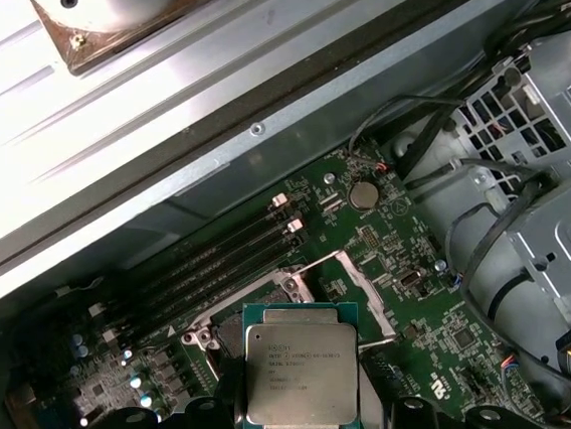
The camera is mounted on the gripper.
How much distance separates the camera from point (452, 97)? No need to be exact.
28 centimeters
distance camera point (222, 30)
No need to be exact.
31 centimeters
Measure the straight-line distance from point (378, 88) to point (1, 276). No need to be exact.
19 centimeters
Tell me the distance from the camera to point (1, 276). No need to be exact.
14 centimeters
Please tell me the depth of point (214, 404) as seen from the camera. No need to be exact.
11 centimeters
how far apart point (209, 157) and point (214, 404)
No need to be exact.
8 centimeters
